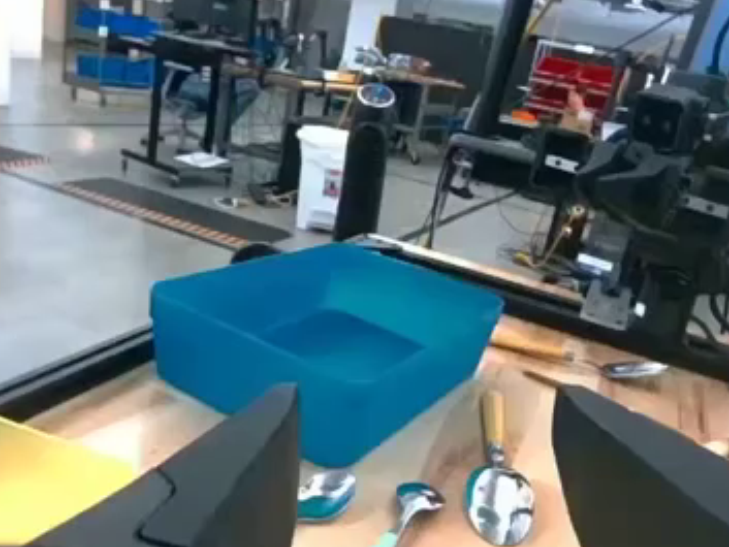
The depth at point (91, 405) is 43.3 centimeters.
Comparing point (494, 48) and point (176, 157), the smaller distance from the camera belongs to point (494, 48).
In the real scene, point (75, 294) and point (453, 15) are separated by 406.7 centimeters, point to point.
